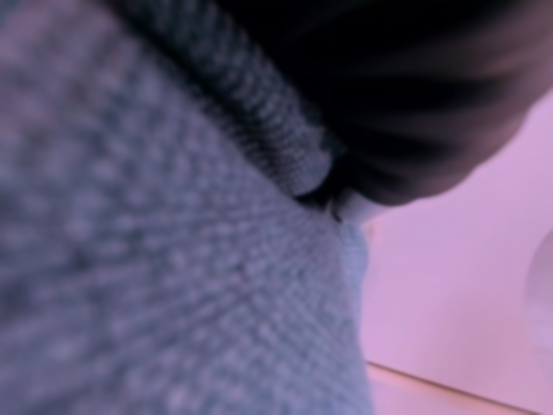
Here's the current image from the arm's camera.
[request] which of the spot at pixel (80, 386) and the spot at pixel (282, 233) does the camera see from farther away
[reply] spot at pixel (282, 233)
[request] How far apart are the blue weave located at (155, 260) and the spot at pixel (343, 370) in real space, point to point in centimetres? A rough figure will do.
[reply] 5
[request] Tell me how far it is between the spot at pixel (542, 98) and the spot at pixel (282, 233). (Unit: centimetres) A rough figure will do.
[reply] 5
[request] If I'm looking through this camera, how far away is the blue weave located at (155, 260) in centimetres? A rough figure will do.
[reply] 4
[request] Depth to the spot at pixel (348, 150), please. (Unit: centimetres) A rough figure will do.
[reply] 6
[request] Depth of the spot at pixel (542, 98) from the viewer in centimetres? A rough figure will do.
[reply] 5
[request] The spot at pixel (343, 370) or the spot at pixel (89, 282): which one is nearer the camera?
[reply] spot at pixel (89, 282)
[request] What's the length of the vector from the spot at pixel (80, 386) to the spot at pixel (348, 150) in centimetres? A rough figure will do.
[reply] 6
